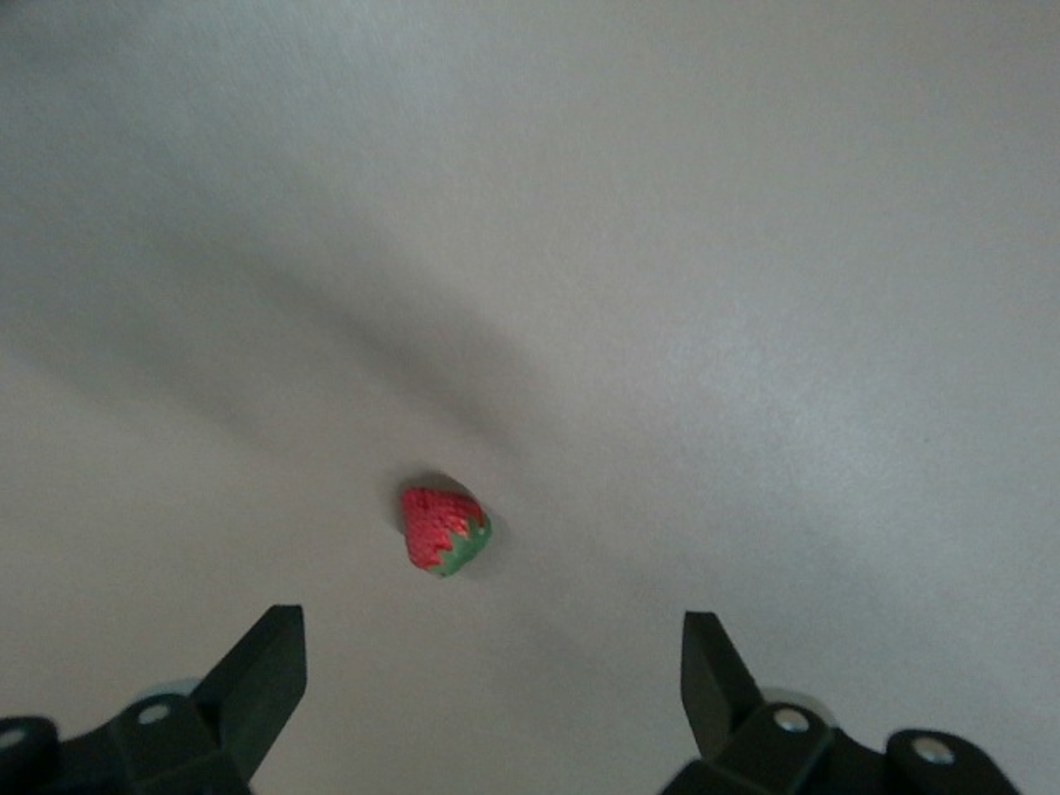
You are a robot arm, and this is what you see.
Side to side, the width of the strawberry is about 32 millimetres.
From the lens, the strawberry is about 234 millimetres away.
